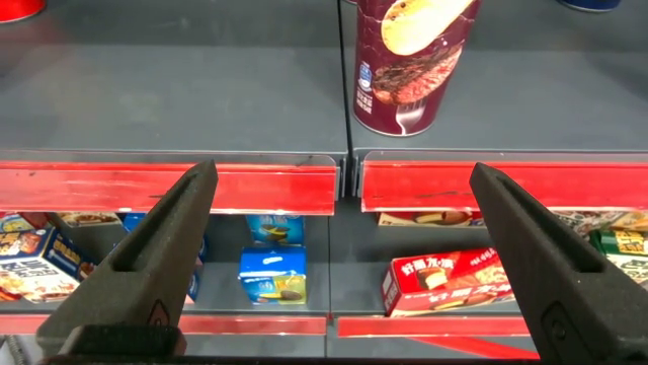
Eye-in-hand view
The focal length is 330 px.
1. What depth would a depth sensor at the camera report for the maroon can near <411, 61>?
19.5 cm
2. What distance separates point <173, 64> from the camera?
30.1 cm
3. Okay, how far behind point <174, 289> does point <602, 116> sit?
16.6 cm
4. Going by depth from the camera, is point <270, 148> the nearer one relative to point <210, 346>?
yes
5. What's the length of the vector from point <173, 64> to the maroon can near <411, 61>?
21.9 cm
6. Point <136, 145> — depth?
24.1 cm
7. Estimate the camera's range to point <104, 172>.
23.4 cm
